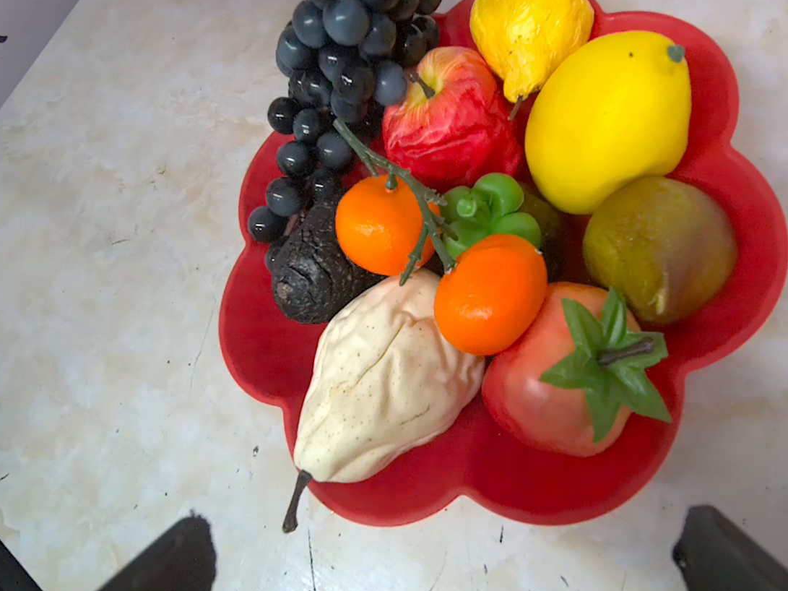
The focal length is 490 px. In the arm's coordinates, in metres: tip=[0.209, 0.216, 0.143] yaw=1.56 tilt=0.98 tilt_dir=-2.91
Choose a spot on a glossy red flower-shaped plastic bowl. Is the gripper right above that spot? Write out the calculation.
Glossy red flower-shaped plastic bowl: pixel (534, 487)
Going straight down, the gripper lands at: (555, 538)
Error right in the image ≈ 0.002 m
Error up in the image ≈ 0.015 m
Image right, in the arm's axes = (cos(yaw), sin(yaw)) = (cos(1.56), sin(1.56)) = (0.011, 1.000)
Image up, in the arm's axes = (-sin(yaw), cos(yaw)) = (-1.000, 0.011)
Move = error right × image right + error up × image up = 0.002 × (0.011, 1.000) + 0.015 × (-1.000, 0.011) = (-0.015, 0.002) m
Target = tip + move = (0.209, 0.216) + (-0.015, 0.002) = (0.194, 0.218) m
Length of the move = √((-0.015)² + 0.002²) = 0.015 m
Lined up (within 0.02 m)? 0.015 < 0.02, so yes
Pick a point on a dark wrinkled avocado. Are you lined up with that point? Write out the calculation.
Dark wrinkled avocado: pixel (318, 279)
Going straight down, the gripper lands at: (555, 538)
Error right in the image ≈ -0.084 m
Error up in the image ≈ 0.094 m
Image right, in the arm's axes = (cos(yaw), sin(yaw)) = (cos(1.56), sin(1.56)) = (0.011, 1.000)
Image up, in the arm's axes = (-sin(yaw), cos(yaw)) = (-1.000, 0.011)
Move = error right × image right + error up × image up = -0.084 × (0.011, 1.000) + 0.094 × (-1.000, 0.011) = (-0.095, -0.083) m
Target = tip + move = (0.209, 0.216) + (-0.095, -0.083) = (0.114, 0.133) m
Length of the move = √((-0.095)² + (-0.083)²) = 0.126 m
Lined up (within 0.02 m)? 0.126 ≥ 0.02, so no
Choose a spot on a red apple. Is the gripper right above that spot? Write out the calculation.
Red apple: pixel (448, 131)
Going straight down, the gripper lands at: (555, 538)
Error right in the image ≈ -0.025 m
Error up in the image ≈ 0.158 m
Image right, in the arm's axes = (cos(yaw), sin(yaw)) = (cos(1.56), sin(1.56)) = (0.011, 1.000)
Image up, in the arm's axes = (-sin(yaw), cos(yaw)) = (-1.000, 0.011)
Move = error right × image right + error up × image up = -0.025 × (0.011, 1.000) + 0.158 × (-1.000, 0.011) = (-0.158, -0.023) m
Target = tip + move = (0.209, 0.216) + (-0.158, -0.023) = (0.051, 0.193) m
Length of the move = √((-0.158)² + (-0.023)²) = 0.160 m
Lined up (within 0.02 m)? 0.160 ≥ 0.02, so no
